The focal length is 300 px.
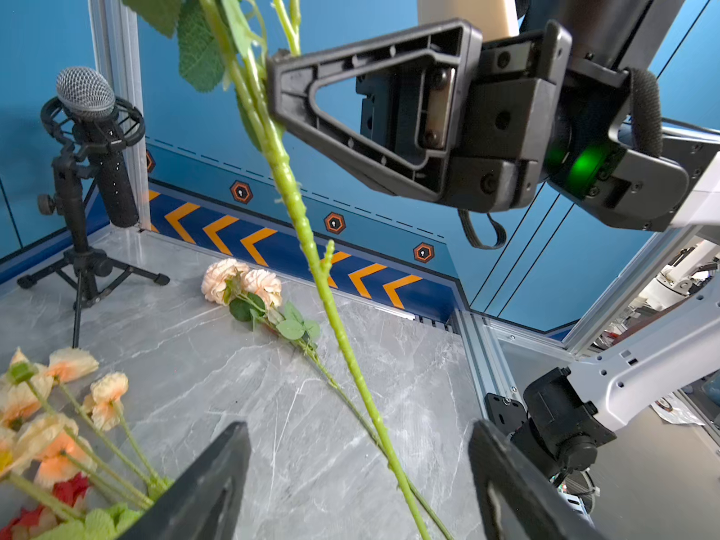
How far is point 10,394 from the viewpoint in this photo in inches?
11.73

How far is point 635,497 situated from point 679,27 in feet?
2.091

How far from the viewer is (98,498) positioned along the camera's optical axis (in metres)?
0.281

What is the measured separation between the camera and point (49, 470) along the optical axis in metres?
0.277

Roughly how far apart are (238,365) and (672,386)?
0.507 m

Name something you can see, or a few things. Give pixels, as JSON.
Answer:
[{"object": "stem", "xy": [337, 323]}]

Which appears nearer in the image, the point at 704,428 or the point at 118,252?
the point at 118,252

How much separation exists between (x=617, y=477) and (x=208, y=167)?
2.821ft

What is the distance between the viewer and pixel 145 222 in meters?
0.656

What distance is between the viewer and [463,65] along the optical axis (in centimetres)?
12.3

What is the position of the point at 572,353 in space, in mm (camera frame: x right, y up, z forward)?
(492, -179, 698)

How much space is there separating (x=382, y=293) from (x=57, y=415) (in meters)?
0.539

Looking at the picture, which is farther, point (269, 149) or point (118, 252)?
point (118, 252)

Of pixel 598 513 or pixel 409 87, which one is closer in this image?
pixel 409 87

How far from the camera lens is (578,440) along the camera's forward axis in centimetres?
34.2

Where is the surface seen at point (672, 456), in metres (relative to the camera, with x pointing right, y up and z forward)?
(0.556, -0.309, 0.536)

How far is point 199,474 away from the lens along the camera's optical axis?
71 mm

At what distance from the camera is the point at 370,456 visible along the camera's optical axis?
0.383 meters
